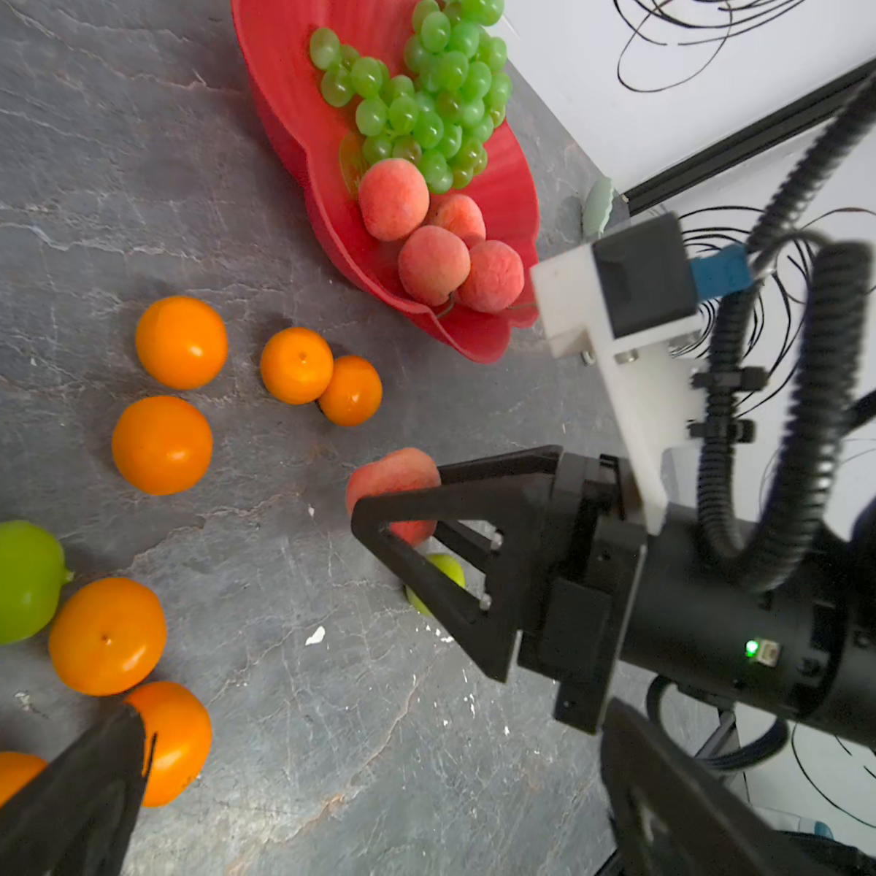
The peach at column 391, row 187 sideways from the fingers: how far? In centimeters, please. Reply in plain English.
1.0 centimeters right to line up with the peach at column 391, row 187.
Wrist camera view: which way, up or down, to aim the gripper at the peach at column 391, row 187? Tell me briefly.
Move the hand up.
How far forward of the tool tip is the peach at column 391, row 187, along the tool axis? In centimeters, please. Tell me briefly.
24.3 centimeters forward.
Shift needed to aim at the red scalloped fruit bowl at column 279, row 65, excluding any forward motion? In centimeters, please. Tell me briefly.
It needs 4.9 centimeters left and 13.7 centimeters up.
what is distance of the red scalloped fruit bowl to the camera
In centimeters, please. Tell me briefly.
Close to 25.6 centimeters.
